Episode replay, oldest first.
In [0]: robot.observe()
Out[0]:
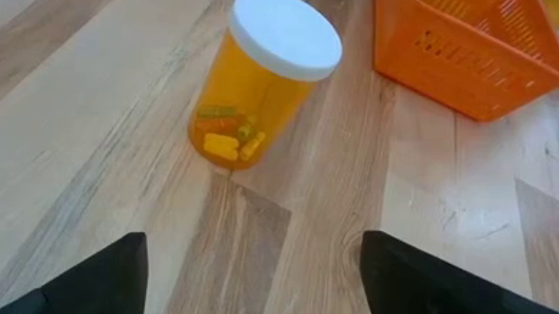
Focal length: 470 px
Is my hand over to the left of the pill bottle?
yes
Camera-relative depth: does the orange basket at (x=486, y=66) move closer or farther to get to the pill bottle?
closer
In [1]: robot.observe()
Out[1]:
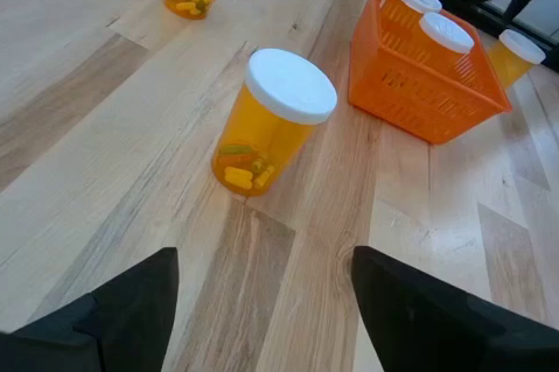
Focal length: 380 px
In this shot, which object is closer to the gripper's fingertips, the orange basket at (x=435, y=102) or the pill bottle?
the pill bottle
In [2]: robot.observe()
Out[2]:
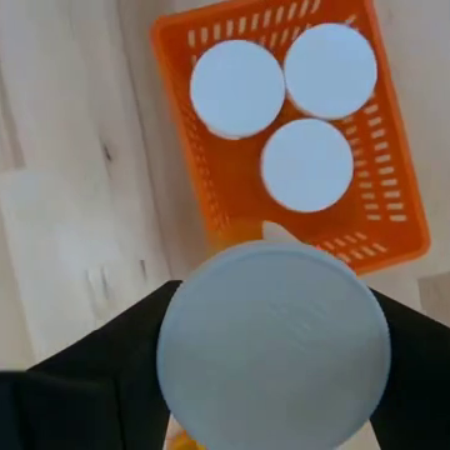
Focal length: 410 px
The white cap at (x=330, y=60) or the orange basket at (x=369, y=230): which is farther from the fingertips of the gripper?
the orange basket
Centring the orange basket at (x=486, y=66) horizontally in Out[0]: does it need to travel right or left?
left
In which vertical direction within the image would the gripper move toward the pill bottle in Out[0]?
up
